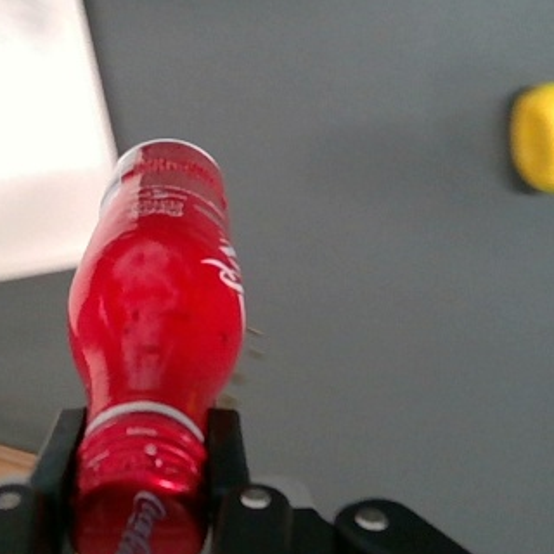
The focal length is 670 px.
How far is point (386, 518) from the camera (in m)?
0.10
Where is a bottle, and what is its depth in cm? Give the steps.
Location: (156, 291)
Edge pixels: (74, 362), (235, 359)
Apparent size = √((235 − 74)² + (362 − 359)²) = 161 px
True size ≈ 4.0 cm
Depth = focal length × true size / apparent size = 670 × 4.0 / 161 = 16.6 cm
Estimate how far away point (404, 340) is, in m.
0.56
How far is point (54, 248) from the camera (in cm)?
52.5
